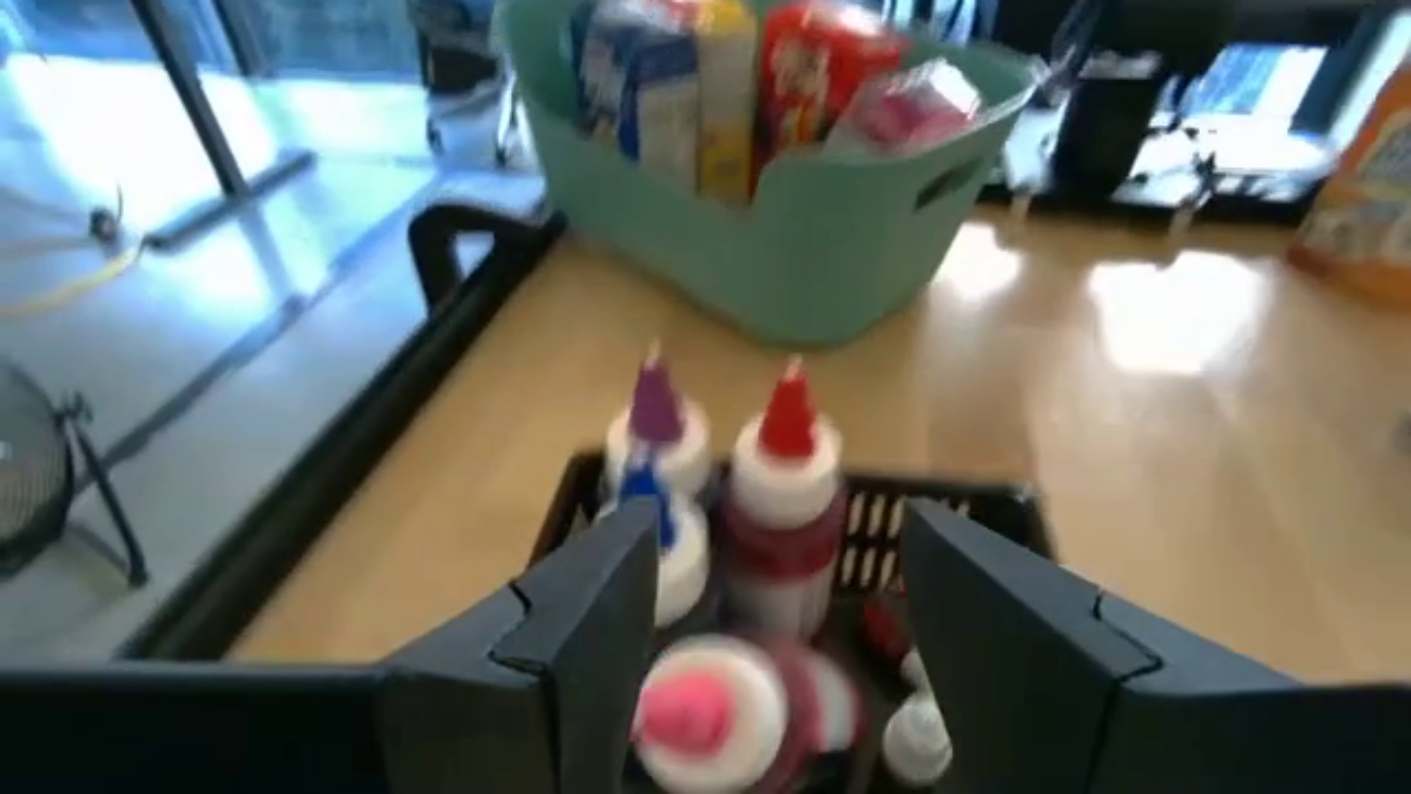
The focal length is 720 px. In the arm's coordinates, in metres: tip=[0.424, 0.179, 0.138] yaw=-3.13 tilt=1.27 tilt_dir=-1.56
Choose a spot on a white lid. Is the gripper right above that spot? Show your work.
White lid: at (717, 653)
Spot straight below the gripper: (765, 707)
Error right in the picture ≈ -0.009 m
Error up in the picture ≈ 0.010 m
Picture right, in the arm's axes = (cos(yaw), sin(yaw)) = (cos(-3.13), sin(-3.13)) = (-1.000, -0.012)
Picture up, in the arm's axes = (-sin(yaw), cos(yaw)) = (0.012, -1.000)
Move = error right × picture right + error up × picture up = -0.009 × (-1.000, -0.012) + 0.010 × (0.012, -1.000) = (0.009, -0.010) m
Goal = tip + move = (0.424, 0.179) + (0.009, -0.010) = (0.433, 0.169) m
Length of the move = √(0.009² + (-0.010)²) = 0.013 m
Lined up (within 0.02 m)? 0.013 < 0.02, so yes
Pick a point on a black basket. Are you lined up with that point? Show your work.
Black basket: at (1002, 506)
Spot straight below the gripper: (765, 707)
Error right in the picture ≈ 0.084 m
Error up in the picture ≈ 0.090 m
Picture right, in the arm's axes = (cos(yaw), sin(yaw)) = (cos(-3.13), sin(-3.13)) = (-1.000, -0.012)
Picture up, in the arm's axes = (-sin(yaw), cos(yaw)) = (0.012, -1.000)
Move = error right × picture right + error up × picture up = 0.084 × (-1.000, -0.012) + 0.090 × (0.012, -1.000) = (-0.083, -0.091) m
Goal = tip + move = (0.424, 0.179) + (-0.083, -0.091) = (0.341, 0.088) m
Length of the move = √((-0.083)² + (-0.091)²) = 0.123 m
Lined up (within 0.02 m)? 0.123 ≥ 0.02, so no
